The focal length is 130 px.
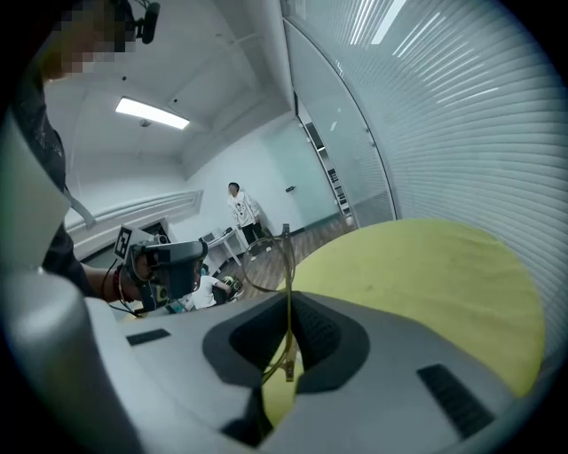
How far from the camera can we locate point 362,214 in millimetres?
1411

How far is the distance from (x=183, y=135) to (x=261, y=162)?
2.02m

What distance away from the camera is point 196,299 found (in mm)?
1376

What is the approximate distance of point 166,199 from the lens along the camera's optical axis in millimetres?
2008

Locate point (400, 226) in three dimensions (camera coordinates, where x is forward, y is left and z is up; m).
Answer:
(0.454, -0.472, -0.008)

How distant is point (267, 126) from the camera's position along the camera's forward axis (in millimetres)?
2373

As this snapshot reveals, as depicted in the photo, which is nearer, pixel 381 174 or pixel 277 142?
pixel 381 174

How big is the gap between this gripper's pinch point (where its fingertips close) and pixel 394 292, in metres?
0.34

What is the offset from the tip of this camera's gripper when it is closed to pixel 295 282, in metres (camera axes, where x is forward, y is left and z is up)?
(0.396, -0.045, -0.175)

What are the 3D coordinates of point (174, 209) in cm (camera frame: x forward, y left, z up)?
(250.4, 253.0, 34.0)

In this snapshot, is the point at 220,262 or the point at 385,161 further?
the point at 220,262

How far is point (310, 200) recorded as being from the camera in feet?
9.03

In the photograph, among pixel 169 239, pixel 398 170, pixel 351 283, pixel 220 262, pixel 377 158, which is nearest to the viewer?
pixel 351 283

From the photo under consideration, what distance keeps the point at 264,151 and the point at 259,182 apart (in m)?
0.66

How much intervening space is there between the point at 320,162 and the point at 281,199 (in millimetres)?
1106

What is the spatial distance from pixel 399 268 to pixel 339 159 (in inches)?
53.87

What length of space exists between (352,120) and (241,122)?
2.67m

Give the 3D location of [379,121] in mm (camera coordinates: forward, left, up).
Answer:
(494, -473, 528)

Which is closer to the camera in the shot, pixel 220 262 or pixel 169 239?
pixel 169 239

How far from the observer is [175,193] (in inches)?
84.05

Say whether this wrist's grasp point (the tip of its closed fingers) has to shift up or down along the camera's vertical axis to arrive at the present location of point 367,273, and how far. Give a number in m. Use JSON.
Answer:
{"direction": "down", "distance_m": 0.098}

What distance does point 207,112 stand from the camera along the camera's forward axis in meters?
2.11

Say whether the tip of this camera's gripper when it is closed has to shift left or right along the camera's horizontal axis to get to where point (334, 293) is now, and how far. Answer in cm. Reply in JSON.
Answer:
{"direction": "right", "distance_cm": 15.2}

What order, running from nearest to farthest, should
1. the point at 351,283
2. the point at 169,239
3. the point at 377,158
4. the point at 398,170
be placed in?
the point at 351,283 < the point at 398,170 < the point at 377,158 < the point at 169,239

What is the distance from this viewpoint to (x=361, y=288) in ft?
1.08

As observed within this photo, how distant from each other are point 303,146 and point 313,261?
2.52 metres

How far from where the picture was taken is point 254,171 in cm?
269.6
